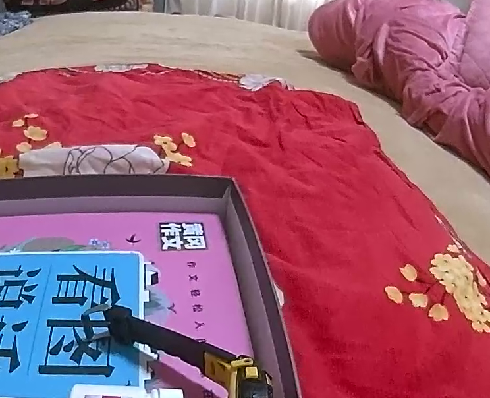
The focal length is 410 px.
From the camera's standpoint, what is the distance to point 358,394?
200 millimetres

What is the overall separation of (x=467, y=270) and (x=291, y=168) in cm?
19.4

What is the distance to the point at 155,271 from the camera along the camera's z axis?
24.5 cm

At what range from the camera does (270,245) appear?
0.296 m

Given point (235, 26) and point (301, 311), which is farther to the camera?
point (235, 26)

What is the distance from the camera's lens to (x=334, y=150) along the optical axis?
0.465 metres

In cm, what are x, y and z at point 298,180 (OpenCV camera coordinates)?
(5.1, -1.9, 38.9)

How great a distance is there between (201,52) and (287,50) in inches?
12.65

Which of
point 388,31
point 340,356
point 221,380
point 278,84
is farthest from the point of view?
point 388,31

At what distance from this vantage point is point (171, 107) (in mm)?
512

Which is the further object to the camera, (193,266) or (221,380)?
(193,266)

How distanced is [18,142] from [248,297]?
300mm

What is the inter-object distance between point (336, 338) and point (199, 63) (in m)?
0.677

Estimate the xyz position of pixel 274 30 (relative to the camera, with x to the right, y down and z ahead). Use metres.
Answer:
(0.143, -0.675, 1.521)

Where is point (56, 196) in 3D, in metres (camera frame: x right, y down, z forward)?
(-0.139, -0.006, 0.282)

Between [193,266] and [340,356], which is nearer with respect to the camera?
[340,356]

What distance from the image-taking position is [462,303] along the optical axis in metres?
0.275

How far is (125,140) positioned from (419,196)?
0.326 m

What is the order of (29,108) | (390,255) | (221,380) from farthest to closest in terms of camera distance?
(29,108) > (390,255) > (221,380)

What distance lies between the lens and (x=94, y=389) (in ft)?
0.457

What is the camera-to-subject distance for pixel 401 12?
2.656 ft

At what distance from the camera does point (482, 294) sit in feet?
0.973

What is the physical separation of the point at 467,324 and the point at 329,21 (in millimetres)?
919
